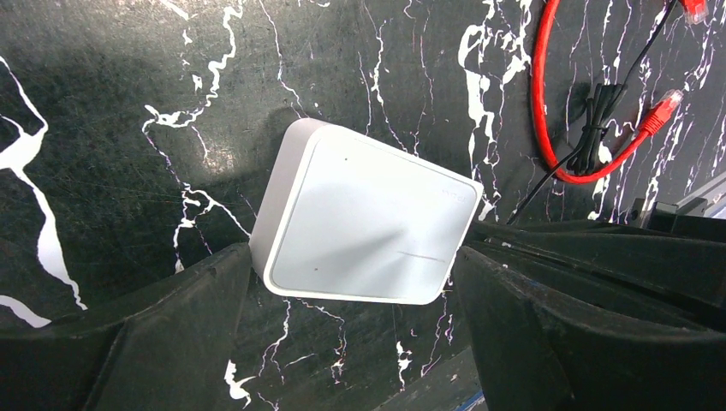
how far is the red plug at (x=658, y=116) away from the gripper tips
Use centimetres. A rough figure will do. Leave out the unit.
30
